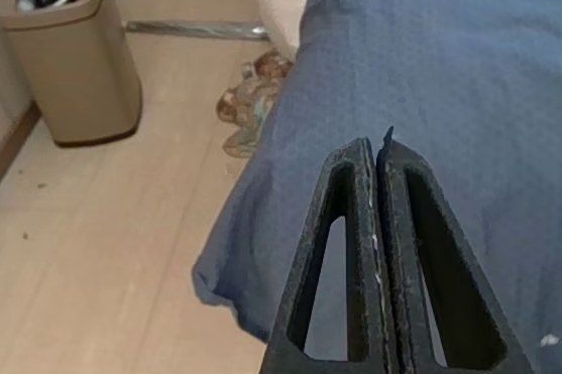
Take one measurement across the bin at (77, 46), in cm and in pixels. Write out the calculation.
True span: about 15.3 cm
Endpoints: (21, 64), (123, 33)
Apparent span = sqrt((123 - 21)^2 + (64 - 33)^2) = 107 px
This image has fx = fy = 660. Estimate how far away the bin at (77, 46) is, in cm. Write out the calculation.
Depth = focal length * true span / apparent span = 660 * 15.3 / 107 = 94.4 cm
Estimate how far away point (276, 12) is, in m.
0.95
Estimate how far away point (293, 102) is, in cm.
39.4
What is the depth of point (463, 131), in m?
0.36
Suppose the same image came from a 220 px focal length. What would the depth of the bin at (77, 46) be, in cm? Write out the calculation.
Depth = focal length * true span / apparent span = 220 * 15.3 / 107 = 31.5 cm
